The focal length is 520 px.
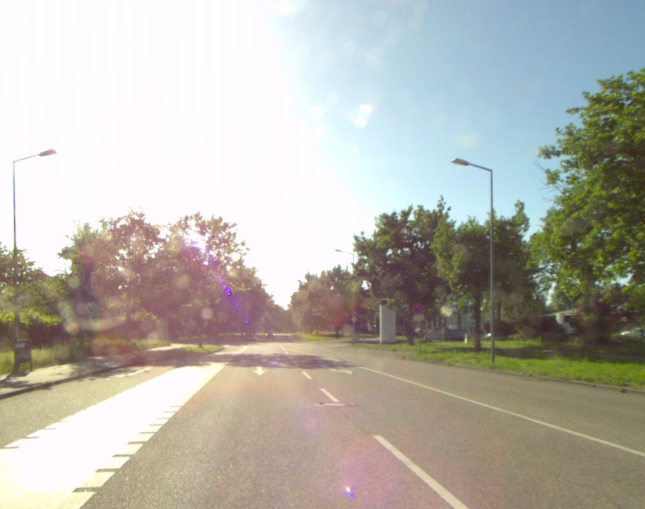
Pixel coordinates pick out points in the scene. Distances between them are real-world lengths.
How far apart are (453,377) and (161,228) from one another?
112 ft

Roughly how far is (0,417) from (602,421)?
11707 millimetres

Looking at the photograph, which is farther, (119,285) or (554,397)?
(119,285)

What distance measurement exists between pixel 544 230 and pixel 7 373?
19.4 metres

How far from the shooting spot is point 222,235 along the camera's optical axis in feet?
132

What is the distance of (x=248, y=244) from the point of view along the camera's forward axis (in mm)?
39918

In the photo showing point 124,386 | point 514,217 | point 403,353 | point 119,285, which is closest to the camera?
point 124,386

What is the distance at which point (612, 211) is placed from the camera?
582 inches

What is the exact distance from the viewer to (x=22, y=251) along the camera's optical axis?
20826mm

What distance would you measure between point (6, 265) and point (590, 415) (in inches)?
830

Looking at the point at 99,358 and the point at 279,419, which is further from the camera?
the point at 99,358

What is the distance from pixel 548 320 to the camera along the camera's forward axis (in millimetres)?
40948

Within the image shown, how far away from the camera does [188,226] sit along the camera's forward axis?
129 ft

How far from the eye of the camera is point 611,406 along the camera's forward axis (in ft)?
40.3

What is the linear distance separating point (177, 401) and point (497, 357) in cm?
1883

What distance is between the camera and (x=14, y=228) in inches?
751

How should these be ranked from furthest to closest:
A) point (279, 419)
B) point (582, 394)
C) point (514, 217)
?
point (514, 217) → point (582, 394) → point (279, 419)

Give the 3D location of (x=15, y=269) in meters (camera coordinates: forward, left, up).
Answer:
(18.87, 12.02, -0.53)

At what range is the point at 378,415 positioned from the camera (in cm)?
968

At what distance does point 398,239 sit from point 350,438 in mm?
31530

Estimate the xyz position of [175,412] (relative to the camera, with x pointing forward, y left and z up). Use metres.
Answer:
(10.02, 3.07, -3.24)

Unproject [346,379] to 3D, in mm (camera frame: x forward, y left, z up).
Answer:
(16891, -672, -4142)

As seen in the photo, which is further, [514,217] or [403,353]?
[403,353]
